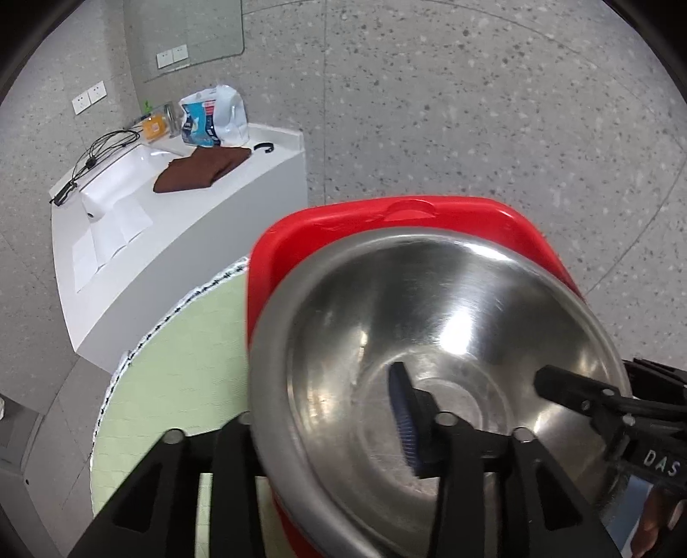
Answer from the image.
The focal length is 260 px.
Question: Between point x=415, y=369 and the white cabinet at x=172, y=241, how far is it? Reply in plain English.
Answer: The direct distance between the white cabinet at x=172, y=241 and point x=415, y=369 works out to 494 millimeters.

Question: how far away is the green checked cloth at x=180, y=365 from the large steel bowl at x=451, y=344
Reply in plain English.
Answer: In the real scene, the large steel bowl at x=451, y=344 and the green checked cloth at x=180, y=365 are separated by 228 millimeters, point to point.

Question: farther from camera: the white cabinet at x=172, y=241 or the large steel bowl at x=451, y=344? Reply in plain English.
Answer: Of the white cabinet at x=172, y=241 and the large steel bowl at x=451, y=344, the one sitting further away is the white cabinet.

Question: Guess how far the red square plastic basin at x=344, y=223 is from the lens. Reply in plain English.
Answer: From where the picture was taken, the red square plastic basin at x=344, y=223 is about 204 millimeters away.

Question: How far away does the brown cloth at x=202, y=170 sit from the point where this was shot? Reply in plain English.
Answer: The brown cloth at x=202, y=170 has a depth from the camera of 524 millimeters.

